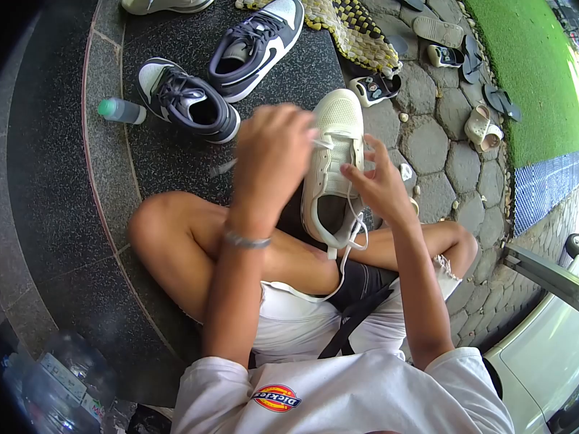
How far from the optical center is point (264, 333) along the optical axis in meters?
0.346

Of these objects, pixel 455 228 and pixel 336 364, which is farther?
pixel 455 228

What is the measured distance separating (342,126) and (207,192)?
0.957 feet

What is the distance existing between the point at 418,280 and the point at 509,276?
122.7 centimetres

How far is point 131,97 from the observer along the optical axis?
0.364 meters

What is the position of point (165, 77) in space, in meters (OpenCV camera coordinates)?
(-0.239, -0.260, 0.310)

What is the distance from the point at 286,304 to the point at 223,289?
13.7cm

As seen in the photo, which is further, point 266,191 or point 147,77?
point 147,77

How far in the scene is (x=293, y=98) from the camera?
404 mm

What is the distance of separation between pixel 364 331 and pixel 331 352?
0.309ft

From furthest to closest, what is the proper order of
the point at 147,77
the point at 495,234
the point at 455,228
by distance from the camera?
1. the point at 495,234
2. the point at 455,228
3. the point at 147,77

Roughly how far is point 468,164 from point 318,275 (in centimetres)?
71.6

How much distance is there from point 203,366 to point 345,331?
236mm

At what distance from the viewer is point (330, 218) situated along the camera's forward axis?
0.417 m

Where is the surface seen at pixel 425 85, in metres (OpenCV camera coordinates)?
(0.428, -0.436, 0.530)

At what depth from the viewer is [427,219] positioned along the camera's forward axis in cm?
65.3

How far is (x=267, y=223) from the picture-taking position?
0.803 ft

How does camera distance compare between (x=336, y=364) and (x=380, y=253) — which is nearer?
(x=336, y=364)

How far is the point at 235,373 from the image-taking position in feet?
0.833

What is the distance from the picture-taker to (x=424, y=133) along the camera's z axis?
579 millimetres

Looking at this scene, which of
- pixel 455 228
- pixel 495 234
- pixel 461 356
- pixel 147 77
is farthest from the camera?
pixel 495 234

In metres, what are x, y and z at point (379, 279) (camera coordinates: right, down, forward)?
(0.180, 0.126, 0.411)

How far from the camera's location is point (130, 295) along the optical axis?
31.6 centimetres
